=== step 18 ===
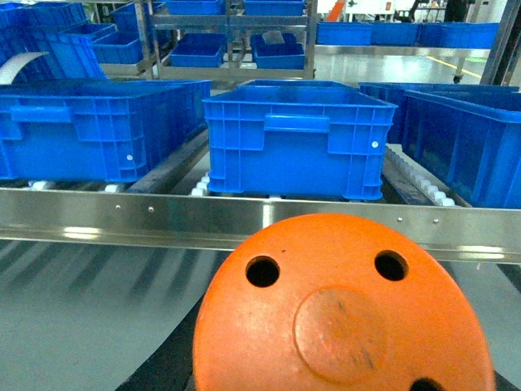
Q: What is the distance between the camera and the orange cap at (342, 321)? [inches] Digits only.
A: 2.7
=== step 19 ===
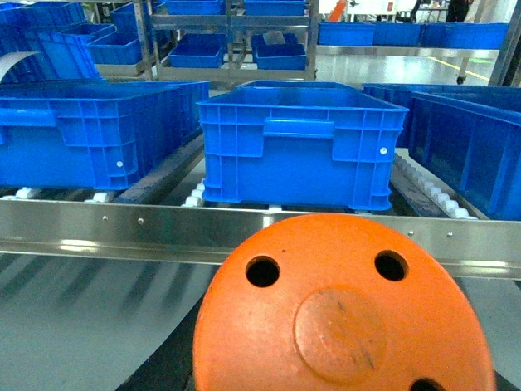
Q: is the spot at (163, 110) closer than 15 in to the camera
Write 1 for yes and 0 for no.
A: 0
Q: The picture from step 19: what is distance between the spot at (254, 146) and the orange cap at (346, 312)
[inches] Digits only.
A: 18.3
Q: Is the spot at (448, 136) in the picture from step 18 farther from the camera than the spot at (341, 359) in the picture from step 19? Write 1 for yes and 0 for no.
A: 1
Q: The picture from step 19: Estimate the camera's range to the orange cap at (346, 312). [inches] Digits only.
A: 2.7
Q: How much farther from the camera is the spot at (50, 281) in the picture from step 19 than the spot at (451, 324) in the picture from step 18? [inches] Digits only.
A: 32.5
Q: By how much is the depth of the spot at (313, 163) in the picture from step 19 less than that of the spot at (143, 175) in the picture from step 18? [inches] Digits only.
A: 5.8
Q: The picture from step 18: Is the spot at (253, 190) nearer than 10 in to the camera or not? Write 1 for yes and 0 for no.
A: 0
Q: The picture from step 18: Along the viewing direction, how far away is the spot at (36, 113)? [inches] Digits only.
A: 23.0
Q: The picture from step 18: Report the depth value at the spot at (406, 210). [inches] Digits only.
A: 21.1
